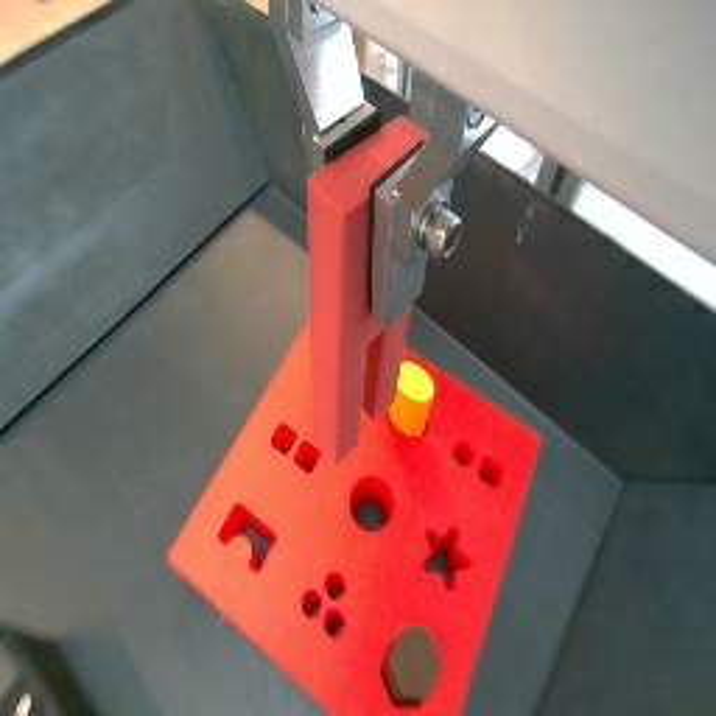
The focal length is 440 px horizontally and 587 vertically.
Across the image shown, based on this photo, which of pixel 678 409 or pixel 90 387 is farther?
pixel 90 387

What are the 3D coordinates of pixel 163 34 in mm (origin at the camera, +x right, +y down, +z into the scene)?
(-219, -285, 509)

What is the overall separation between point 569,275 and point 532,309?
4.3cm

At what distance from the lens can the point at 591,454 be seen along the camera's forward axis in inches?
17.03

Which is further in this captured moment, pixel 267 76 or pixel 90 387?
pixel 267 76

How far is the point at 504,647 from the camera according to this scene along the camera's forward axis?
362 mm

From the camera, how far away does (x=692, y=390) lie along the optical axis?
352 millimetres

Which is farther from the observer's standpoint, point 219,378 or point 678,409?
point 219,378

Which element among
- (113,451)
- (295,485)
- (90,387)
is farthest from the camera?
(90,387)

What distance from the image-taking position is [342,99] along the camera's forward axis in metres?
0.13

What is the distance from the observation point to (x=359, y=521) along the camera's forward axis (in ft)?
1.28

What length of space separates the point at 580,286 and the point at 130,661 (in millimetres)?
449

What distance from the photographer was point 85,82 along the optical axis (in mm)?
465

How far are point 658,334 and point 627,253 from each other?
5.7cm

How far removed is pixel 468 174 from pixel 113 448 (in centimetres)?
39.6

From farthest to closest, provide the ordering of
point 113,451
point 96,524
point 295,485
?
point 113,451 > point 96,524 > point 295,485

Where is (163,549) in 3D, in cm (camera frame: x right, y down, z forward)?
(-16.7, 12.9, 39.0)

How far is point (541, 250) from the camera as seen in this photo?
15.36 inches

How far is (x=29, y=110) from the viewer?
43.9 cm

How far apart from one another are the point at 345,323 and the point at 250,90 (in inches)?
19.02

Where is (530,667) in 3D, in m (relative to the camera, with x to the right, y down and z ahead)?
(0.149, 0.191, 0.356)

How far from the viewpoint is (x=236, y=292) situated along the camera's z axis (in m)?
0.51

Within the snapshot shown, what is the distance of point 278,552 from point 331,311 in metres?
0.24
